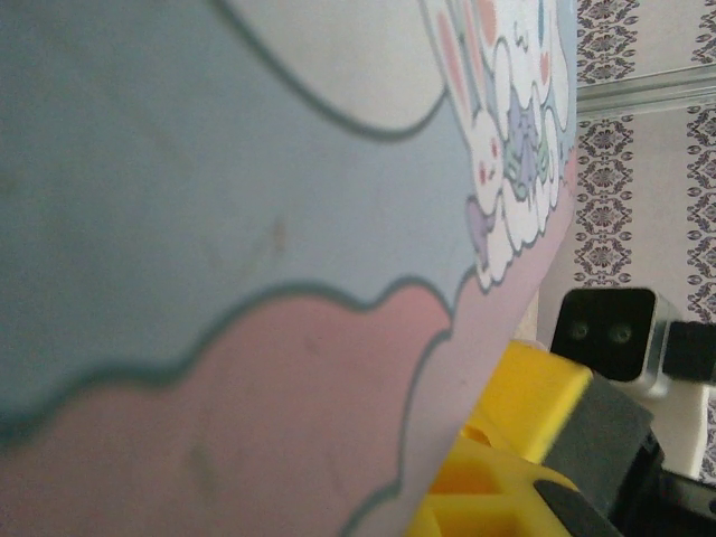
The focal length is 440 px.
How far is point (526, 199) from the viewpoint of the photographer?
0.083 meters

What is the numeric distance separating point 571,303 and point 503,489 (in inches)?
6.31

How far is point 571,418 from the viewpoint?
11.4cm

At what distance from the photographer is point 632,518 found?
0.135m

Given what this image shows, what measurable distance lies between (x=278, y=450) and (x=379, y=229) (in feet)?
0.085

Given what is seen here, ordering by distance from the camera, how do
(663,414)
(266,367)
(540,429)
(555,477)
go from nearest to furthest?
(266,367)
(555,477)
(540,429)
(663,414)

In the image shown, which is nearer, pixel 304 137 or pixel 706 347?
pixel 304 137

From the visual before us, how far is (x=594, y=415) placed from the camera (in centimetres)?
11.9

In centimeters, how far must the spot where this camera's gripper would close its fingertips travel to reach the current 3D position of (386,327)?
5.0

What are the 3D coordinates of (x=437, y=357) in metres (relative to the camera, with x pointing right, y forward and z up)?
(0.012, 0.062, -0.012)

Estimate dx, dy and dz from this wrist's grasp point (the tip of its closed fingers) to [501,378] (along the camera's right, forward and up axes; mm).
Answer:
(40, 24, 6)

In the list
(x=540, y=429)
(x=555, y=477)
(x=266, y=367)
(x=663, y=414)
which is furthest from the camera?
(x=663, y=414)

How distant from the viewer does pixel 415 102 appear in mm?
55

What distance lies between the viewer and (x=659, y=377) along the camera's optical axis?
6.58 inches

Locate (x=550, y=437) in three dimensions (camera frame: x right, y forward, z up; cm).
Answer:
(5.1, 11.0, -4.2)

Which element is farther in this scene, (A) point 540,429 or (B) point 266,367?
(A) point 540,429

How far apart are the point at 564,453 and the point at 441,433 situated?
0.068 meters

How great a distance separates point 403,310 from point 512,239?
3.5 cm

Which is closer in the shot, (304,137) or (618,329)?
(304,137)

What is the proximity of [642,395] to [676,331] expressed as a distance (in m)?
0.029

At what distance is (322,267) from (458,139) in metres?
0.032

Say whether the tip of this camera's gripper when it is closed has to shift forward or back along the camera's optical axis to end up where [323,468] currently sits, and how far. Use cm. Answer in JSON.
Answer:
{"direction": "back", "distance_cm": 4.8}

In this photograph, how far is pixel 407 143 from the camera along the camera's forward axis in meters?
0.054

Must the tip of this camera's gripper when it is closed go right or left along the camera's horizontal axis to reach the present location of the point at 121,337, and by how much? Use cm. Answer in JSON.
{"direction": "left", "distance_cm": 1.9}

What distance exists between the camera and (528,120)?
3.27 inches

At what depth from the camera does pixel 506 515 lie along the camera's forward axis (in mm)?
58

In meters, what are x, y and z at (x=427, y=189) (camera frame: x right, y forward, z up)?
(0.010, 0.058, 0.011)
